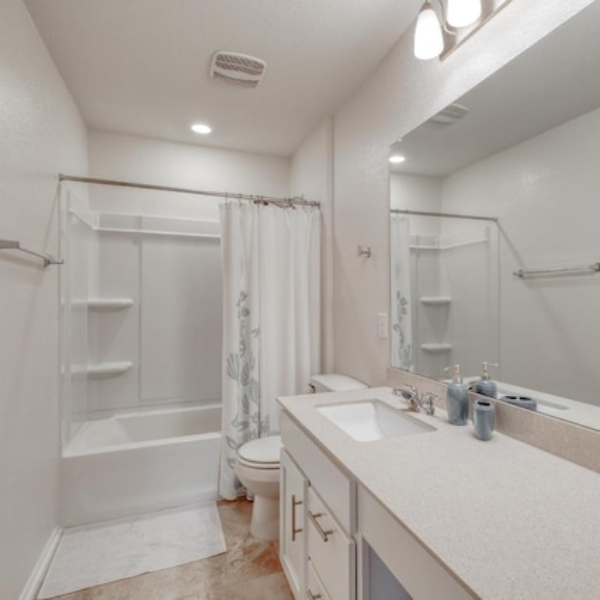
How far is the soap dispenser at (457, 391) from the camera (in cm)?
130.4
